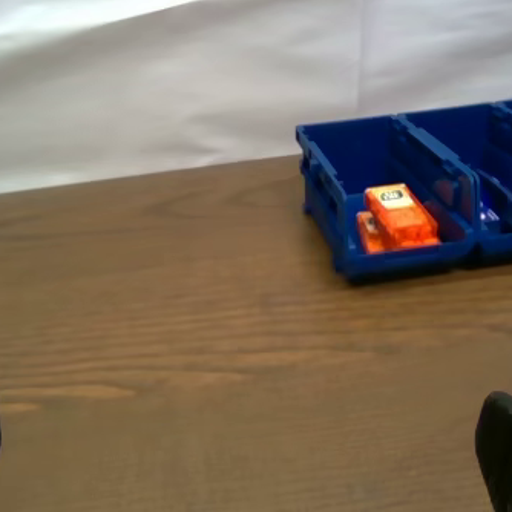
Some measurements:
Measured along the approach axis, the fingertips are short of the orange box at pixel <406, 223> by 11.2 in.
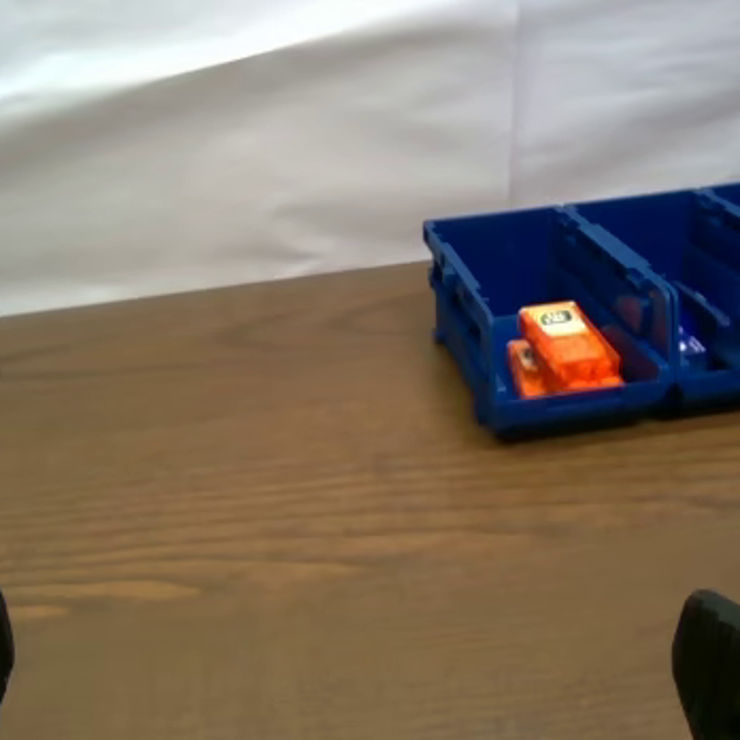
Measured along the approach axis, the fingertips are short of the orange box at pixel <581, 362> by 11.1 in.
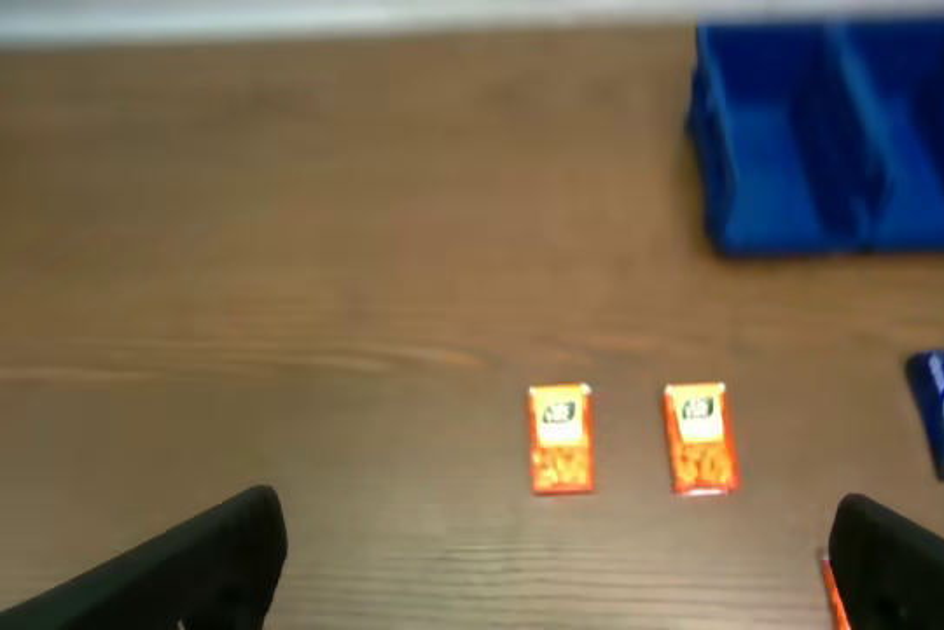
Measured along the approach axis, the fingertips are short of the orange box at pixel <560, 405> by 8.5 in.
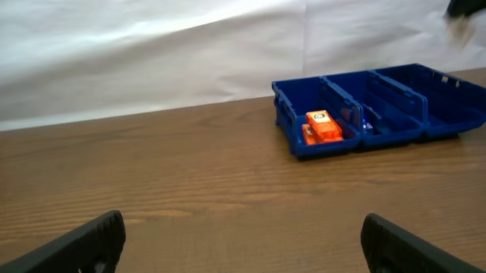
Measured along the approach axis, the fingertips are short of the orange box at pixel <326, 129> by 11.2 in.
